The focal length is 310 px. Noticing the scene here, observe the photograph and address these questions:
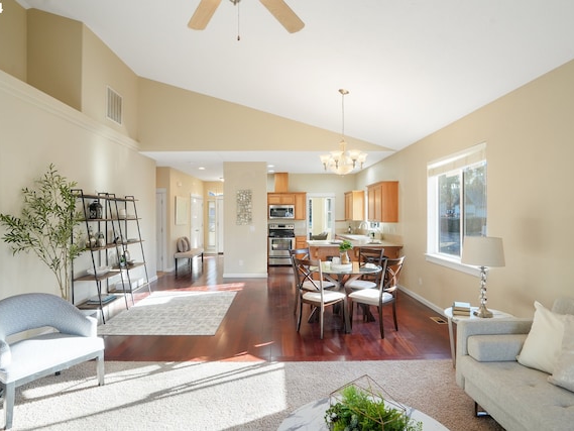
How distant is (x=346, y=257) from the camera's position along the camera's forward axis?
166 inches

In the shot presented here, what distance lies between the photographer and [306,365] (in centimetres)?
286

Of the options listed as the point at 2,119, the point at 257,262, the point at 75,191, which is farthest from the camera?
the point at 257,262

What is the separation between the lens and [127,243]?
15.6 feet

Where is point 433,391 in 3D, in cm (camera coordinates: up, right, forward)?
(-137, 114, 246)

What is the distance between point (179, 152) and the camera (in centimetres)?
593

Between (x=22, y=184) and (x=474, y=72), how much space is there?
461cm

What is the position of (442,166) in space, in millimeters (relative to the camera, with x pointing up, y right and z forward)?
(696, 2179, 4448)

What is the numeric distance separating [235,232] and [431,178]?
399 centimetres

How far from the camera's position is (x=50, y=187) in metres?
3.42

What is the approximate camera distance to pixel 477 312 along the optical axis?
274 cm

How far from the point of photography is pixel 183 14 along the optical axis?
346 centimetres

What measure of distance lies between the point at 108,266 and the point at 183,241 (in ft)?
11.4

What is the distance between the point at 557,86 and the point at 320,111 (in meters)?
3.00

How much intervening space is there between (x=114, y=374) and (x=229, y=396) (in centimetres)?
110

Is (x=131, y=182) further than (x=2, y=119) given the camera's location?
Yes

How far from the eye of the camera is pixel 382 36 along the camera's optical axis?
2810 millimetres

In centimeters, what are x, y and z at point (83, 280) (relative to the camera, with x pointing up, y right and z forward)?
(-82, -258, 388)

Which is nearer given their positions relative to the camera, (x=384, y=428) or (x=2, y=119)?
(x=384, y=428)

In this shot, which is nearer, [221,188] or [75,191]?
[75,191]

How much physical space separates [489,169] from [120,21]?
4.77 meters

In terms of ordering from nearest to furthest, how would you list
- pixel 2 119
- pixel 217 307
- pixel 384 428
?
pixel 384 428, pixel 2 119, pixel 217 307

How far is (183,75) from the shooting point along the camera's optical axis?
5.16 meters
